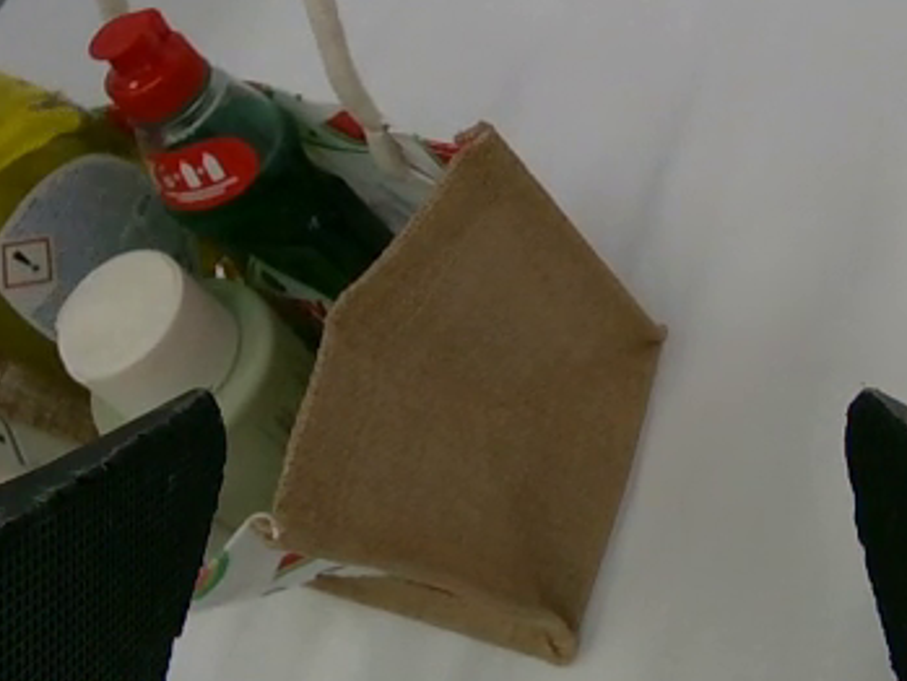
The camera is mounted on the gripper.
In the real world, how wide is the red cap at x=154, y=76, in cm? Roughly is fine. roughly 3 centimeters
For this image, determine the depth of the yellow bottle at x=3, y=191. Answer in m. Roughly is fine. roughly 0.33 meters
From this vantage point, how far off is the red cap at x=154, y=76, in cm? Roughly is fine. roughly 31 centimeters
